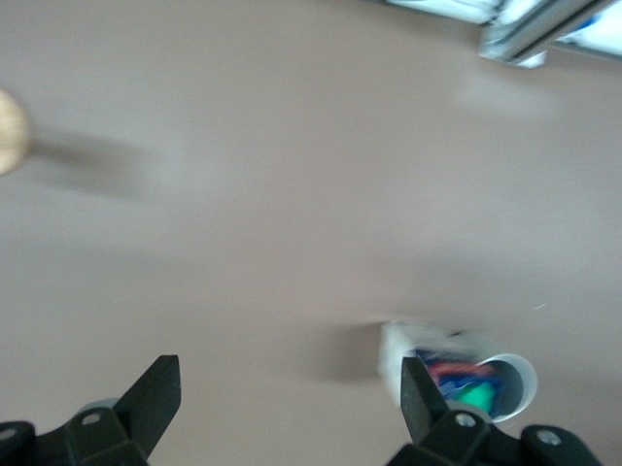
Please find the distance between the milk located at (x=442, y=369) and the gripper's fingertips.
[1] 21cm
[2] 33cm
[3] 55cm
2

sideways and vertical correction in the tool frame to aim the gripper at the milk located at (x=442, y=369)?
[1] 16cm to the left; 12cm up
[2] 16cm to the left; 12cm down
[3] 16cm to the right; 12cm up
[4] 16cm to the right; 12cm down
4

